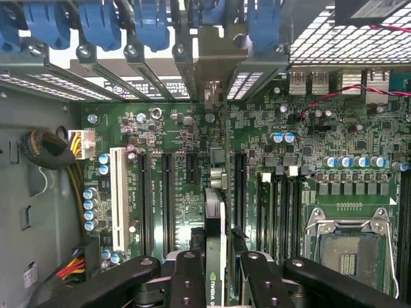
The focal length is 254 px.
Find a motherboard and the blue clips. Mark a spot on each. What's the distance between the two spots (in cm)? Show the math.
Motherboard: at (173, 129), depth ≈ 21.6 cm
Blue clips: at (99, 22), depth ≈ 8.9 cm
Difference across the image ≈ 2.7 cm
Depth difference = 21.6 - 8.9 = 12.7 cm
Distance = √(difference across the image² + depth difference²) = √(2.7² + 12.7²) = 13.0 cm
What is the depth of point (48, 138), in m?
0.170
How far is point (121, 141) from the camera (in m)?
0.217
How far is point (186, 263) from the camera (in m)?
0.101
